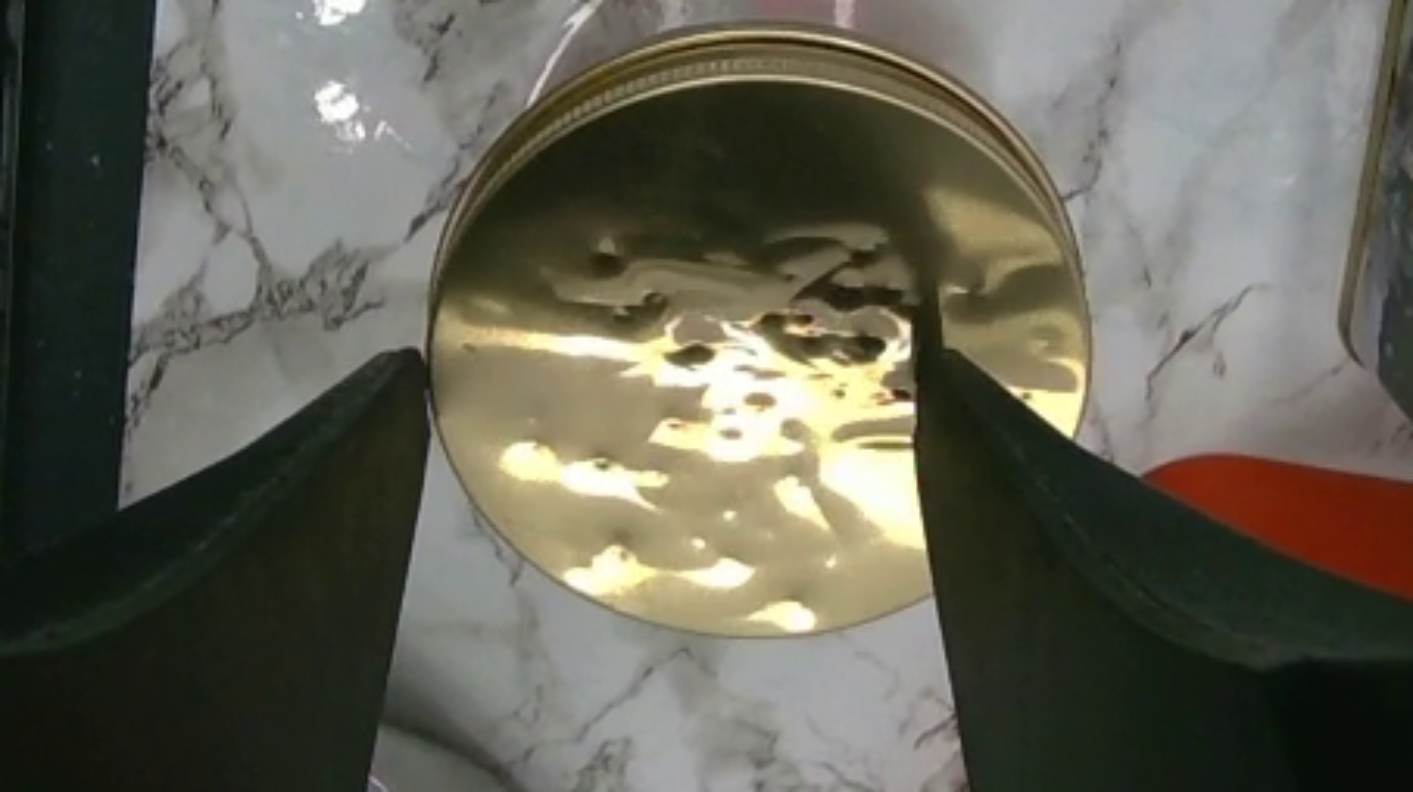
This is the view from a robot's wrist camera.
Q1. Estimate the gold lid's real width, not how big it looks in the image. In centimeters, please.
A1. The true width of the gold lid is 7.9 centimeters.

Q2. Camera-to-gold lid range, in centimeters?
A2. The estimated depth of the gold lid from the camera is 14.2 centimeters.

